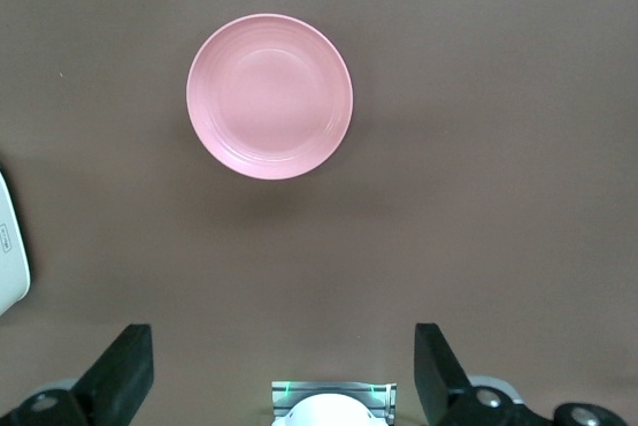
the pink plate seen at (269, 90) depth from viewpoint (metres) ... 0.551
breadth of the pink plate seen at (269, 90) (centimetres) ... 19.9
